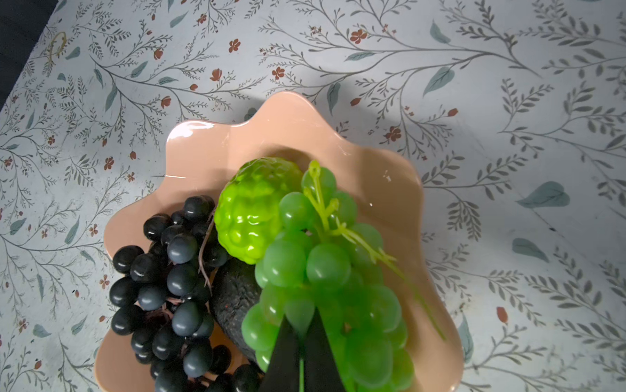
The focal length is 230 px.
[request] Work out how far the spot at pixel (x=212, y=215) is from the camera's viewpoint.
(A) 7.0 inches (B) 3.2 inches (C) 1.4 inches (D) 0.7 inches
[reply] A
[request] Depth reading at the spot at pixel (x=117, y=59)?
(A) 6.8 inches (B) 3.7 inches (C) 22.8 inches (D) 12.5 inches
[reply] D
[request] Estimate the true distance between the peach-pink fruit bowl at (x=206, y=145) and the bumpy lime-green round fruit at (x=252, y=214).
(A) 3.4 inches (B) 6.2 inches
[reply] A
